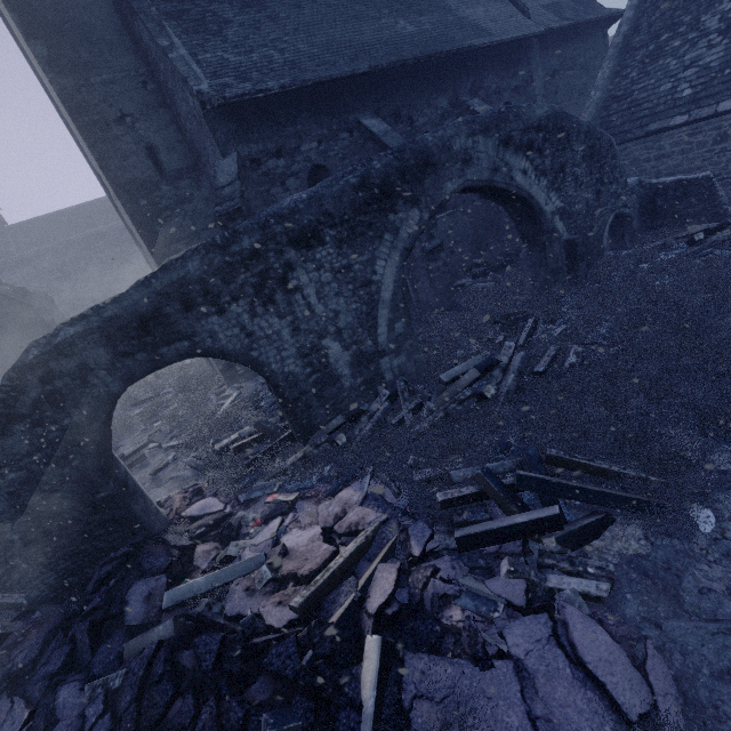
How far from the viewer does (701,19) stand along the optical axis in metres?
11.7

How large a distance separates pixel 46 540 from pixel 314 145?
34.6 feet

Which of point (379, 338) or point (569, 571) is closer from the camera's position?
point (569, 571)

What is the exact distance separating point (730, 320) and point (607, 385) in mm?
2660

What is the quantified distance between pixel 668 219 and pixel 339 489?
12303mm

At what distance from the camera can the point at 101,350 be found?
5375 millimetres

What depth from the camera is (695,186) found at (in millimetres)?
10031

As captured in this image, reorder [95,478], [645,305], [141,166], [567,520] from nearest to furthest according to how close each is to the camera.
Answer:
[567,520] < [95,478] < [645,305] < [141,166]

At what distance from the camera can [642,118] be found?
12305mm

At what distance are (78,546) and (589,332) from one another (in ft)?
33.4

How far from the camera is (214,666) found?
12.2 ft

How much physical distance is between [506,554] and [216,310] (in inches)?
214

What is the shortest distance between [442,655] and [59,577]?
6.11 m

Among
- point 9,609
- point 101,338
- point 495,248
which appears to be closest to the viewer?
point 101,338

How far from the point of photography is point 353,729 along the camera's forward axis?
3.08 meters

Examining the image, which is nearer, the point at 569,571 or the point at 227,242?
the point at 569,571

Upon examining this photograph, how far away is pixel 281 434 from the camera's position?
7.91m

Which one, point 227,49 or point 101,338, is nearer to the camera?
point 101,338

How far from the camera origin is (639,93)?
12.6m

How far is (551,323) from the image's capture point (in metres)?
8.95

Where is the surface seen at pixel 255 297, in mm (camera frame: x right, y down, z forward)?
(-1885, -1162, 6250)

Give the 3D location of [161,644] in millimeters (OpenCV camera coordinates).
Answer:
(-2268, 3107, 4066)

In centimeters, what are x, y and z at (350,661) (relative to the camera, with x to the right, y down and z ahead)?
(-15, 286, 353)
